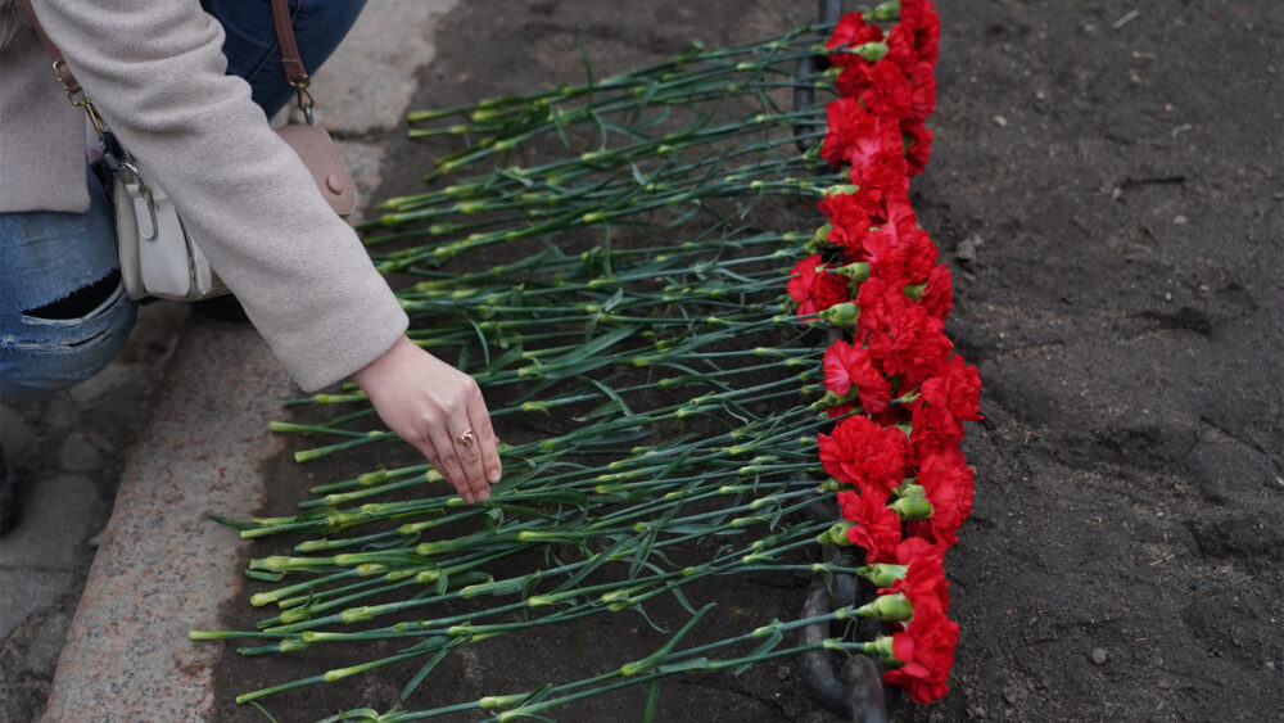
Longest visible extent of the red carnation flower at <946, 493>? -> 0.06 m.
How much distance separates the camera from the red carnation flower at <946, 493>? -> 1.17 m.
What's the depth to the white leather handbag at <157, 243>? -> 1.36 m.
